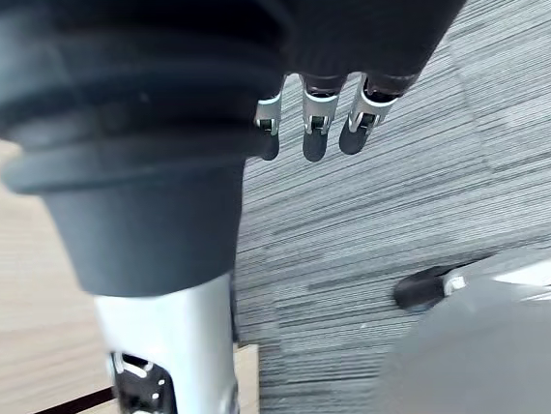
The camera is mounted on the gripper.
- the point at (275,82) depth (from camera) (cm): 6.3
- nearer the camera, the point at (34,316) or the point at (246,340): point at (34,316)
- the point at (130,391) depth (cm): 6.1
- direct distance the point at (31,229)–the point at (396,159) (cm): 62.3
- the point at (31,229) compared to the point at (396,159), nearer: point at (31,229)
- the point at (426,247) distance to camera (cm): 55.1
